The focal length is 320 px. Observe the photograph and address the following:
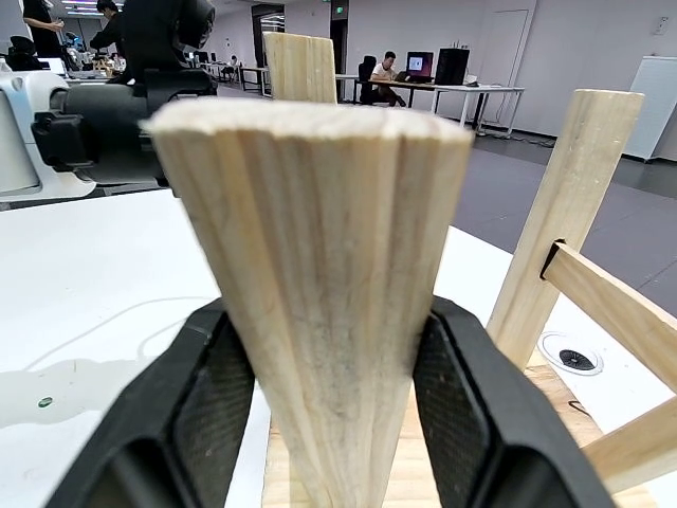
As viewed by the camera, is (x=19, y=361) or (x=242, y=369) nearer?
(x=242, y=369)

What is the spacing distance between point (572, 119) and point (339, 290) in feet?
0.568

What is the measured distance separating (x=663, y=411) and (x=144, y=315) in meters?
0.402

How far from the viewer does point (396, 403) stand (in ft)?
0.293

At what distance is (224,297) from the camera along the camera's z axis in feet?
0.217

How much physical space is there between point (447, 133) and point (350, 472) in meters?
0.103

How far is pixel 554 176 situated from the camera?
17.5 cm

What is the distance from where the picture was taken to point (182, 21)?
0.156m

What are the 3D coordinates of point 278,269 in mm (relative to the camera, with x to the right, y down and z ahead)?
(-11, -1, 60)

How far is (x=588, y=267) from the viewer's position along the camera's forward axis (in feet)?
0.524

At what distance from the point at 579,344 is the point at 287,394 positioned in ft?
1.153

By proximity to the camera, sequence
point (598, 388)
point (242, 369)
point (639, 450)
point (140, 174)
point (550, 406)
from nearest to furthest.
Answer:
point (550, 406), point (242, 369), point (639, 450), point (140, 174), point (598, 388)

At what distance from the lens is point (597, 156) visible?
0.164 metres

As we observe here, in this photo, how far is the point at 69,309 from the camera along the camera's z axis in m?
0.345

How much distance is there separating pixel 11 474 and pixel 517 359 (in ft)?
1.152

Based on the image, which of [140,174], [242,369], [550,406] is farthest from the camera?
[140,174]

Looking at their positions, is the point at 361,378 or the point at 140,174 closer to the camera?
the point at 361,378

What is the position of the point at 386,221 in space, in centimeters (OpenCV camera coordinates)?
(0.9, -0.9, 5.6)

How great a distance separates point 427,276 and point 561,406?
27.3 centimetres

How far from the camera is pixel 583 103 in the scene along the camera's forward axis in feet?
0.503

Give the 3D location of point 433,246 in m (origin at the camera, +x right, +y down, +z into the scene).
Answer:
(0.018, -0.005, 0.061)

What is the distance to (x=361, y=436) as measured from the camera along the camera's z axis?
9.2 centimetres
